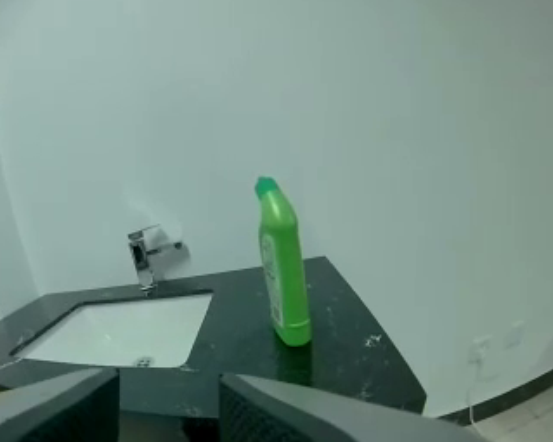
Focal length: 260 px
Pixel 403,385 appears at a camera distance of two hundred fifty-seven millimetres.
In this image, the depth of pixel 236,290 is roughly five hundred seventy-eight millimetres.
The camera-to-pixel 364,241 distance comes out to seven hundred thirty-five millimetres.
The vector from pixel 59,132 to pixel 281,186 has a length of seven hundred four millimetres.
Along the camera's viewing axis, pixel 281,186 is seven hundred millimetres out.
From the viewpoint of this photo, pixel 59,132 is six hundred sixteen millimetres away.
